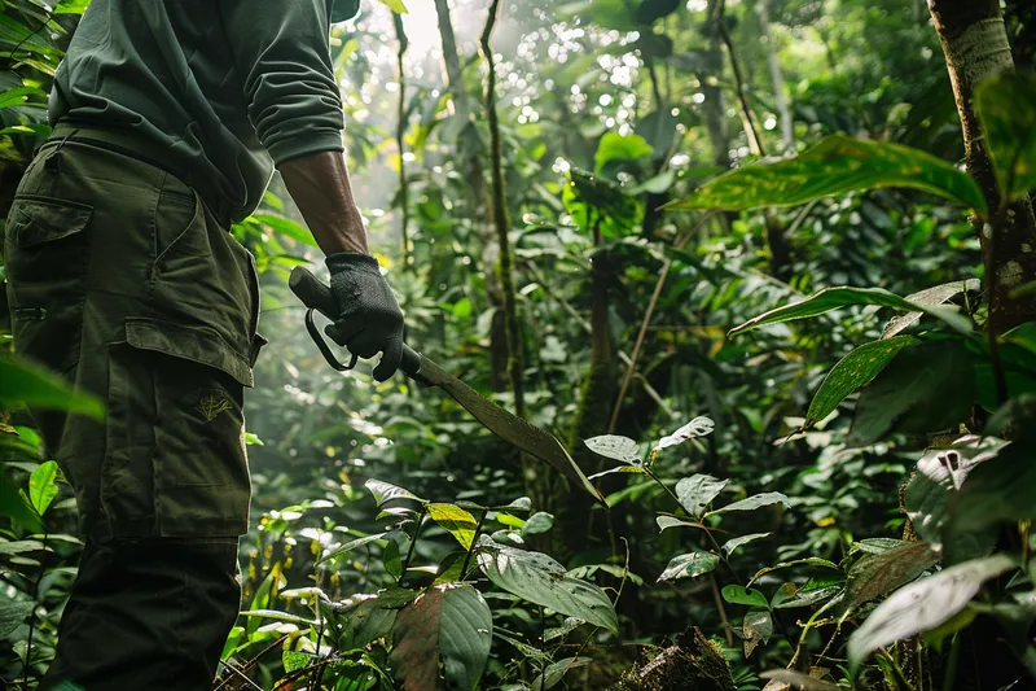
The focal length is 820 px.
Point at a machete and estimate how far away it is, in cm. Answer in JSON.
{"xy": [448, 385], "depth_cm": 113.8}
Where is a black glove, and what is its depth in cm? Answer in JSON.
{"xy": [365, 311], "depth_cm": 106.8}
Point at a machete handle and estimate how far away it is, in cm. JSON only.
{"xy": [330, 311], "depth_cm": 109.7}
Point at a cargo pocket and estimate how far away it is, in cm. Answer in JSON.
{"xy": [176, 433], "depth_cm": 91.8}
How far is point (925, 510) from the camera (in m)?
0.632
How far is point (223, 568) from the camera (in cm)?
93.5
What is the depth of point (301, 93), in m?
1.037
